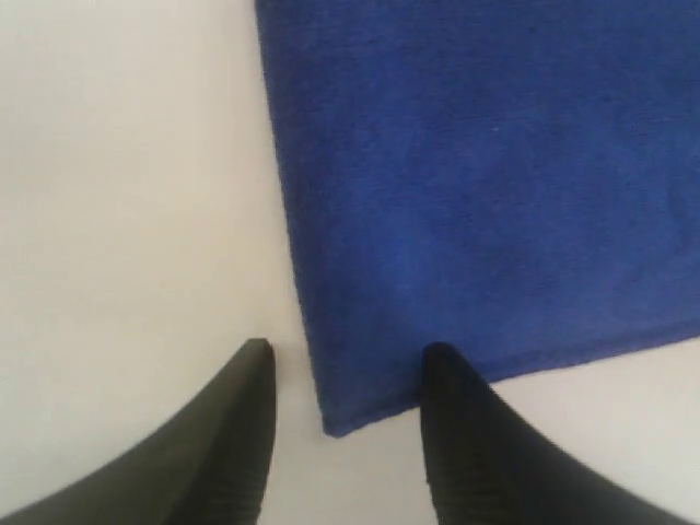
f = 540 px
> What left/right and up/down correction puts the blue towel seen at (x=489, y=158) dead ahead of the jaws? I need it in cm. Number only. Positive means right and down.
3.4, -4.5
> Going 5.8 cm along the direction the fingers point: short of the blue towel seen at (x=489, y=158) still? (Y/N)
N.
